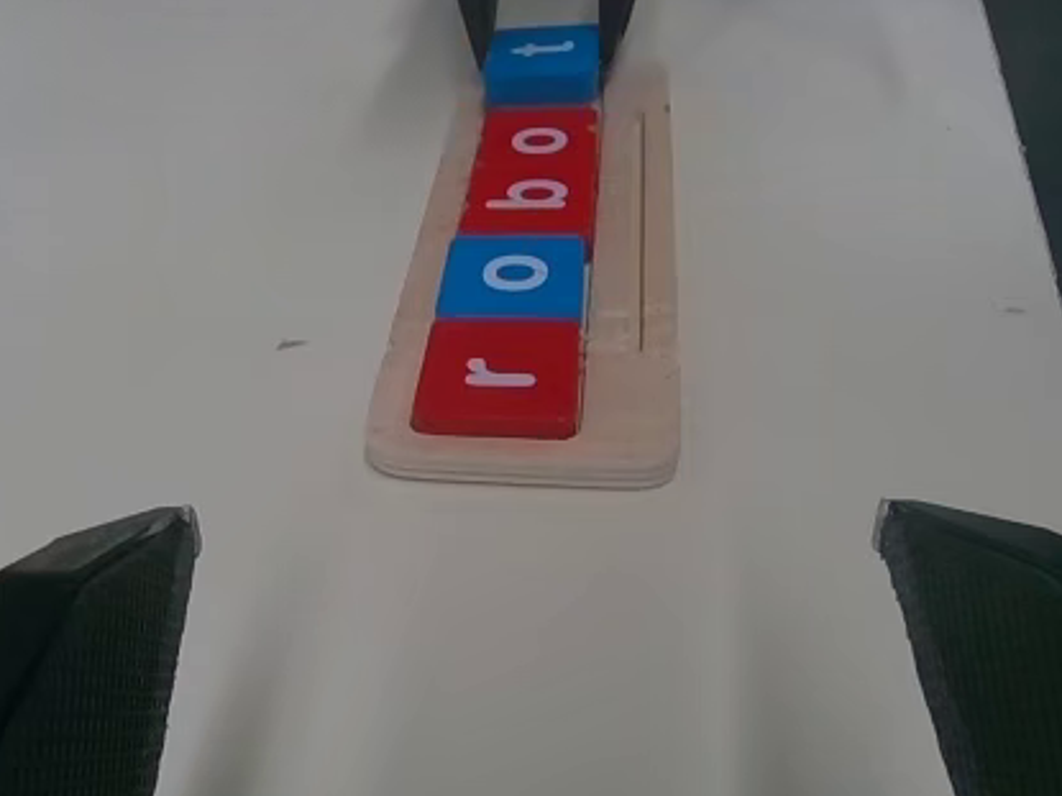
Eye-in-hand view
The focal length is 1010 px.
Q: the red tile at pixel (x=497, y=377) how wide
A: Just about 3.1 cm.
